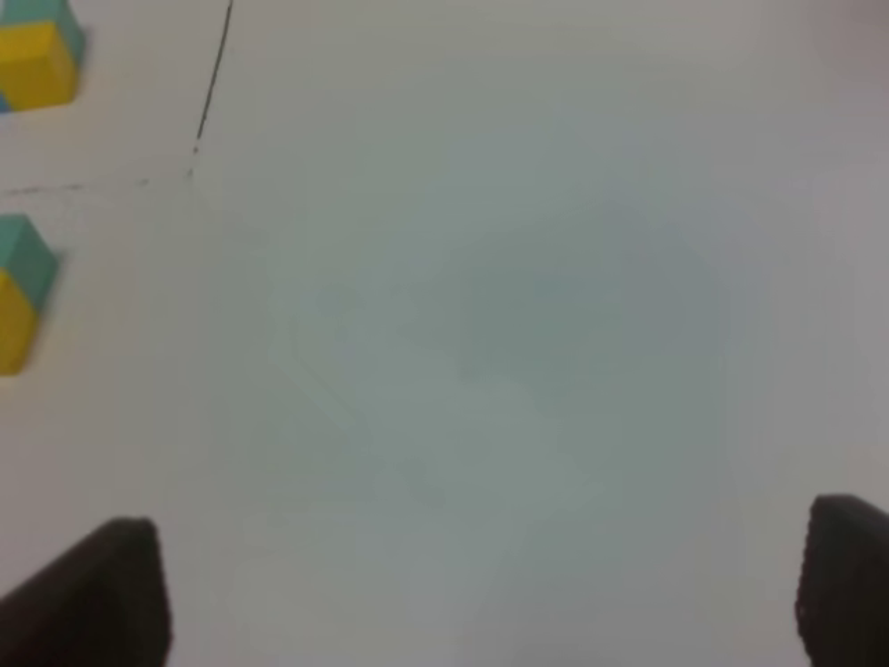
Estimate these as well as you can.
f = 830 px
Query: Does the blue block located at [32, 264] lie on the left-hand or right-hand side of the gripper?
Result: I'm going with left.
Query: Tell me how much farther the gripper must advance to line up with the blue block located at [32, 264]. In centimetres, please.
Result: It's 34.3 centimeters.
